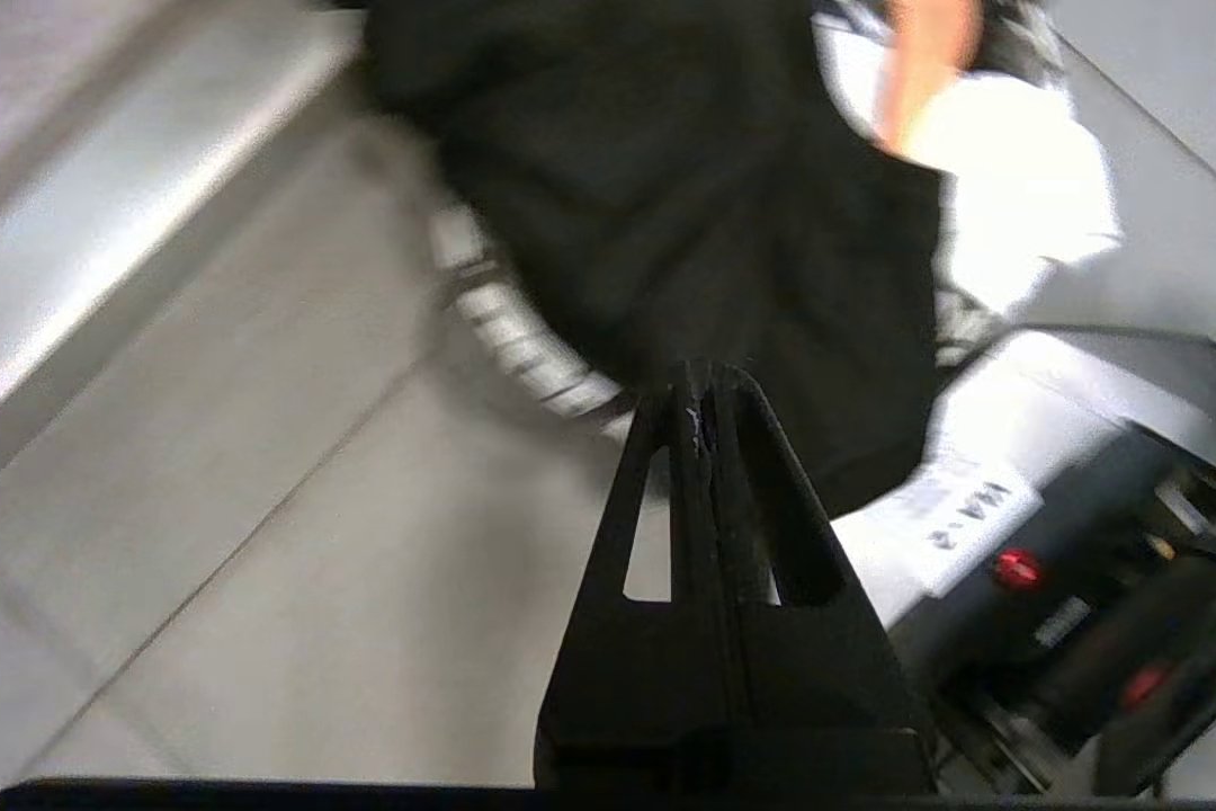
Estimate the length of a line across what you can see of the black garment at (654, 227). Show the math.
True size ≈ 21.3 cm
Opposite edges: (541, 312), (828, 98)
Size in pixels = √((828 − 541)² + (312 − 98)²) = 358 px
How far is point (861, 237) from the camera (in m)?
0.423
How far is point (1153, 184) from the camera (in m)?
0.775
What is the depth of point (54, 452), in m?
0.758
